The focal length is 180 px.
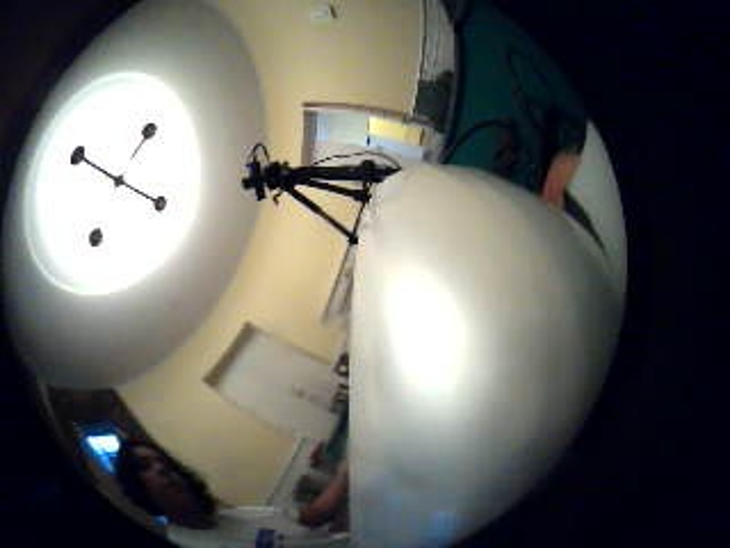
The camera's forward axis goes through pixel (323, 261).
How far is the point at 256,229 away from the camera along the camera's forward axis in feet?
11.799

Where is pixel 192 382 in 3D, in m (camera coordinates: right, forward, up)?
(-2.188, 2.120, -2.024)

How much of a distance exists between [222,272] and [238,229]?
1.002 metres

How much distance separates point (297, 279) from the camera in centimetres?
345.2

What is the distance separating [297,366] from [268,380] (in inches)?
24.85

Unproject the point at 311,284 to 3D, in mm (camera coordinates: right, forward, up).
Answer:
(-232, 3392, -431)

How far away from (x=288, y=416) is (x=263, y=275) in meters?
2.697

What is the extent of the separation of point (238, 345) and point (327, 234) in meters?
2.839

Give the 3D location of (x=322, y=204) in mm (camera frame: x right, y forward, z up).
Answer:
(-12, 3299, 1110)

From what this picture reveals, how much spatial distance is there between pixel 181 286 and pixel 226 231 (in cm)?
140.9

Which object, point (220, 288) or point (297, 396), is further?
point (220, 288)

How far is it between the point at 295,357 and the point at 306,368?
316 mm

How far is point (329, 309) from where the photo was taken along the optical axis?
3.246 m

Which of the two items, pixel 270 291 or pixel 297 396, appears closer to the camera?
pixel 297 396

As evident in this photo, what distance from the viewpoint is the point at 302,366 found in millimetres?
3089

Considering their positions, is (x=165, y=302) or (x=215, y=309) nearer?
(x=165, y=302)

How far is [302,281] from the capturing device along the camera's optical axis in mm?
3433

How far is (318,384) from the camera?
9.212 ft

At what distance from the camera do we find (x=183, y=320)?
2.781 meters

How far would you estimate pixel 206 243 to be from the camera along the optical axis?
9.883 ft

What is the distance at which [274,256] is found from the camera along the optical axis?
3.551 m
